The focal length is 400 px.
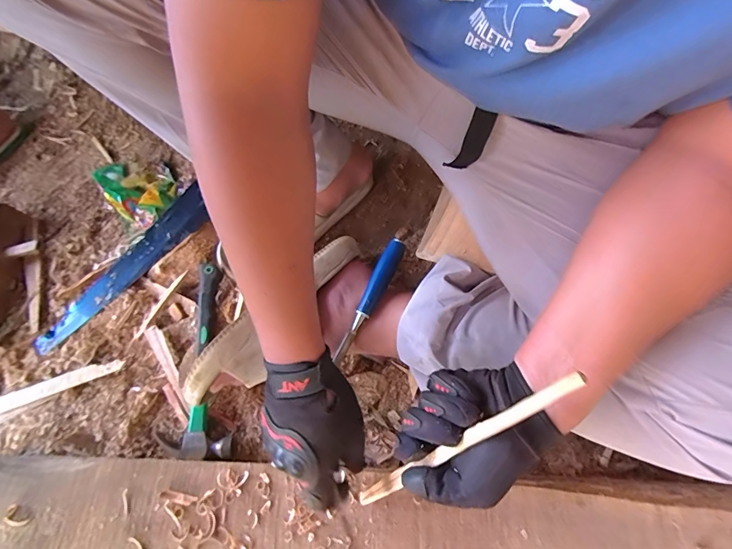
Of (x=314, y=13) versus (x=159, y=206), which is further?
(x=159, y=206)

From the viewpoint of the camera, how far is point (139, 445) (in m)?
0.50

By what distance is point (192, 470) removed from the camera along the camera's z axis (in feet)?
1.52

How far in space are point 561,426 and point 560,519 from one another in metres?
0.19

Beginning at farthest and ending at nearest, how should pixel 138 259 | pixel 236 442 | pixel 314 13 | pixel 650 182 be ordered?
pixel 138 259 → pixel 236 442 → pixel 650 182 → pixel 314 13

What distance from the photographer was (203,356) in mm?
444

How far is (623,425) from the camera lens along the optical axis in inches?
14.04

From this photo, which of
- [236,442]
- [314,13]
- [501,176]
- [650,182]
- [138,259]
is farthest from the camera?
[138,259]

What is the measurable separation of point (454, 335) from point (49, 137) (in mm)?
831

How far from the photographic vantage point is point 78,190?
0.69 meters

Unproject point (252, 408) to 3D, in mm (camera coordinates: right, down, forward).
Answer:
(-152, 180, 535)

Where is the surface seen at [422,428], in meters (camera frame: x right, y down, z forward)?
(0.048, 0.132, 0.341)

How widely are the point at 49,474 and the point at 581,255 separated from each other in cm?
61.8

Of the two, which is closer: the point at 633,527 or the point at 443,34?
the point at 443,34

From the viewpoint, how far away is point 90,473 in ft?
1.52

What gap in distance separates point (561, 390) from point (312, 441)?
0.700 feet

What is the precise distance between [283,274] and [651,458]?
374 mm

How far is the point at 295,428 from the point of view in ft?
1.17

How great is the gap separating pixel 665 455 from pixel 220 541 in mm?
449

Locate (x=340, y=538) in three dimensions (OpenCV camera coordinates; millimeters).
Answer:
(-28, 285, 428)

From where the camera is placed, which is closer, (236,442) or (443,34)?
(443,34)

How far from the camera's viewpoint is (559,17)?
21.6 centimetres

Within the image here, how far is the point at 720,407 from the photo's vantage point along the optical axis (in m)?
0.31
